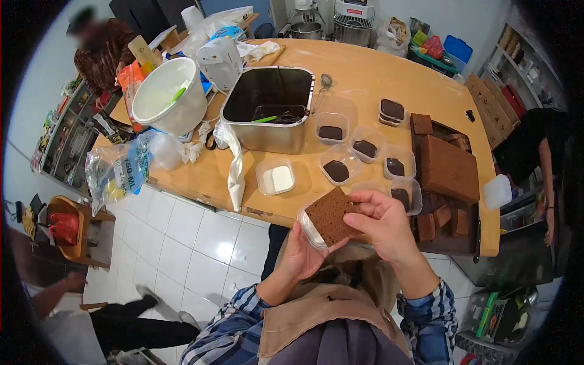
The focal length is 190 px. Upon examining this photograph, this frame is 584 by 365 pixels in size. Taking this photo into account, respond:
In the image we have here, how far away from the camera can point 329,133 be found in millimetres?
437

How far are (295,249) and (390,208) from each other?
0.500ft

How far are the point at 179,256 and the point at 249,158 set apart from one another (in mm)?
1077

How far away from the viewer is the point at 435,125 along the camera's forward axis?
0.401 meters

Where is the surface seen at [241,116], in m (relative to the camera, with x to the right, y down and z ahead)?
(-0.133, -0.178, 0.462)

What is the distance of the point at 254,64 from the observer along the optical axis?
21.42 inches

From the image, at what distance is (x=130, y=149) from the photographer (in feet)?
0.898

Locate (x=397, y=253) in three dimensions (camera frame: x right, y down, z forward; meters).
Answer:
(0.133, 0.088, 0.198)

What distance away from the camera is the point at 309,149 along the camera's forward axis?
1.426 feet

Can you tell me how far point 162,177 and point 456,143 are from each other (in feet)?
2.680

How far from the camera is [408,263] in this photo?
0.197 metres

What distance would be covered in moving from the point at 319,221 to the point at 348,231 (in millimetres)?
42

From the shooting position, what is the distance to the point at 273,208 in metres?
0.399

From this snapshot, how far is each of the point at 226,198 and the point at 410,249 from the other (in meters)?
0.377

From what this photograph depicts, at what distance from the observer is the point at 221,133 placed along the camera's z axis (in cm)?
39.6

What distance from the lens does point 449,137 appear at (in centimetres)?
34.7

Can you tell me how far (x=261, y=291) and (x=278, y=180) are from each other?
239 mm

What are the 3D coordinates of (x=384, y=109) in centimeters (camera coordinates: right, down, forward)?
(23.6, -18.8, 40.8)
